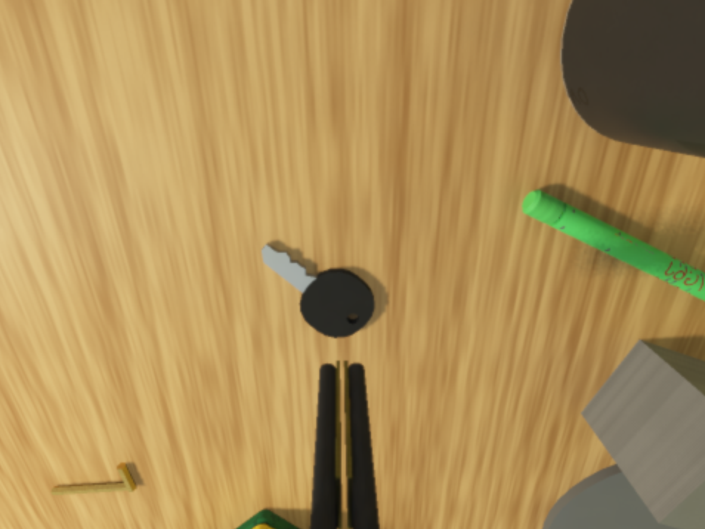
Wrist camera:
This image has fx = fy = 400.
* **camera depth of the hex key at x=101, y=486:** 16.7cm
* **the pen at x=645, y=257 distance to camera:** 12.0cm
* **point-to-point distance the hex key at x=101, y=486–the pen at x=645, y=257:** 22.3cm
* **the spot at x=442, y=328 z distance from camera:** 13.9cm
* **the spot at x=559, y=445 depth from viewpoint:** 16.0cm
